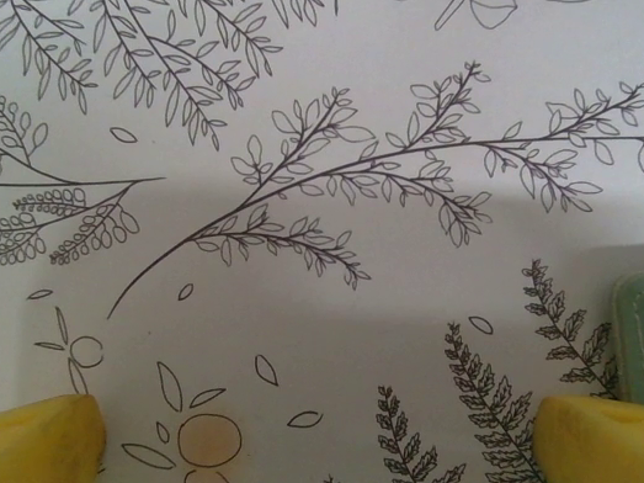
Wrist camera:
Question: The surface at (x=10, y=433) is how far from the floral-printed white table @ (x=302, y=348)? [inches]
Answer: 1.9 inches

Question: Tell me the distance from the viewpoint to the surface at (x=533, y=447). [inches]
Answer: 3.6 inches

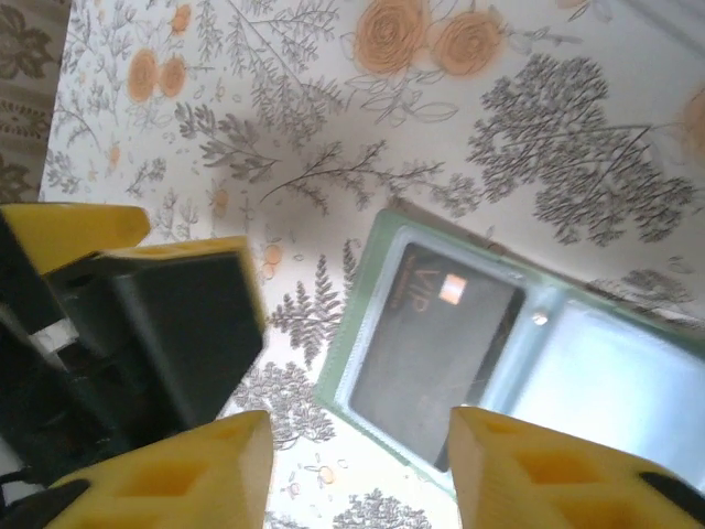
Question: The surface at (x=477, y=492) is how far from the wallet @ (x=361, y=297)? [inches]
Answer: 5.4 inches

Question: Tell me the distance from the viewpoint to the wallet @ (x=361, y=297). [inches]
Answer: 8.4 inches

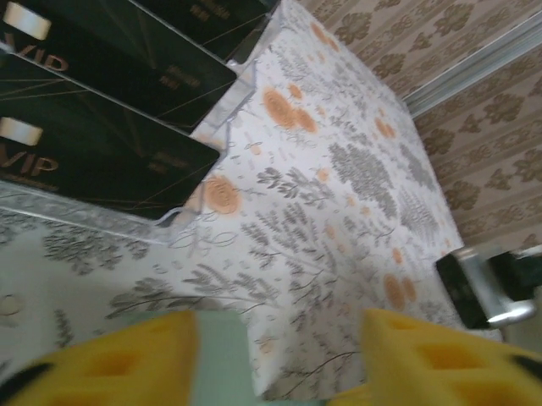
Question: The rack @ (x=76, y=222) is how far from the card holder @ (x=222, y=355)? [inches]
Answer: 3.5 inches

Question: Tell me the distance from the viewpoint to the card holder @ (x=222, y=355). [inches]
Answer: 5.7 inches

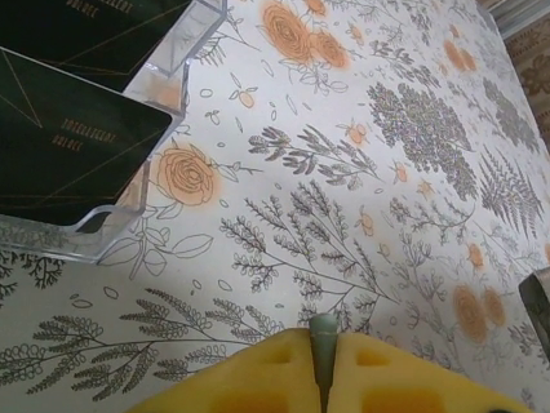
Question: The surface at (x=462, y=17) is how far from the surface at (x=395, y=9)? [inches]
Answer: 7.7 inches

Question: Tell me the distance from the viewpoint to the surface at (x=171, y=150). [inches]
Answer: 8.5 inches

